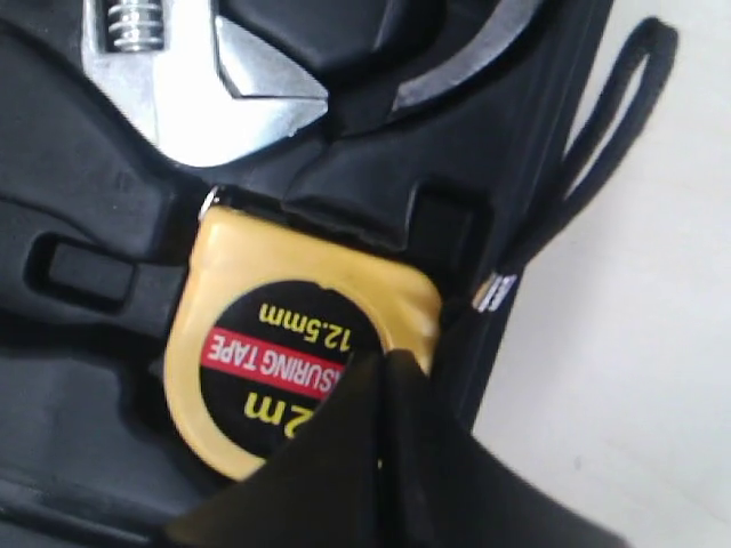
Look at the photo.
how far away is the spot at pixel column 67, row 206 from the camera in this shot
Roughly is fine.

Around 12 centimeters.

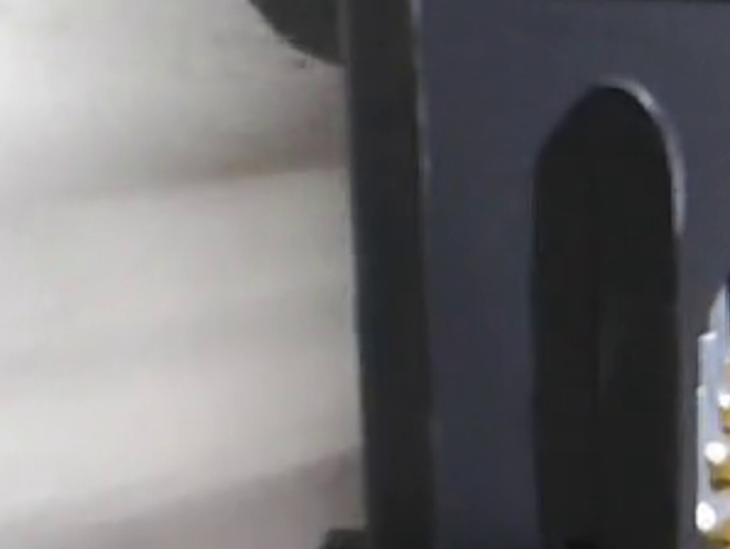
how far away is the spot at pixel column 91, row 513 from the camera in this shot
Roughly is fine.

Around 17 centimeters.

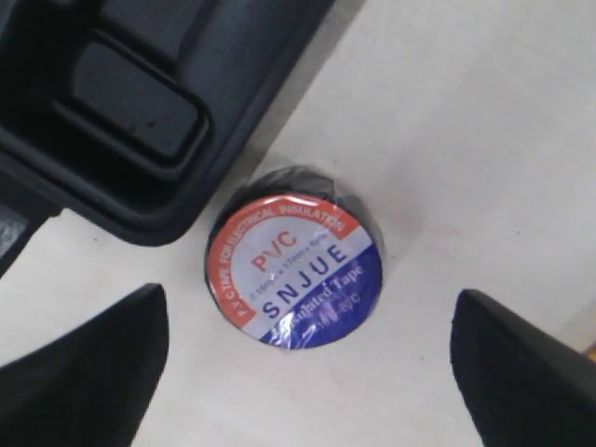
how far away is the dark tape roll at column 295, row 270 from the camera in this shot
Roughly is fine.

Around 13 centimeters.

